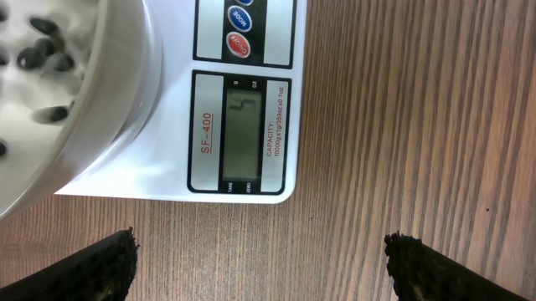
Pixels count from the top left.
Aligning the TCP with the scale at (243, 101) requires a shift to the left.
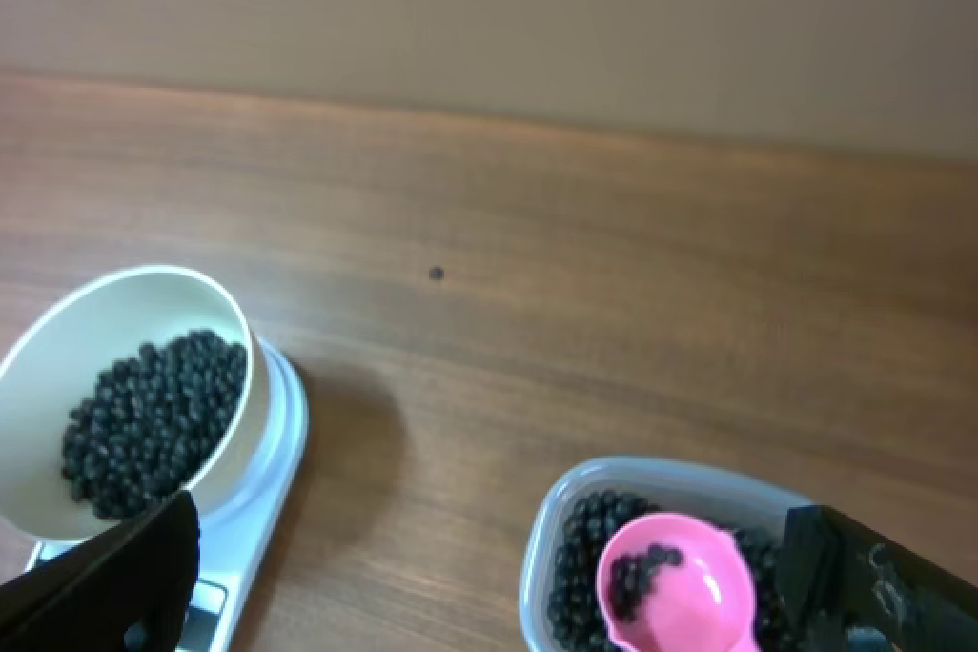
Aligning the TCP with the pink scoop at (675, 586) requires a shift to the right.
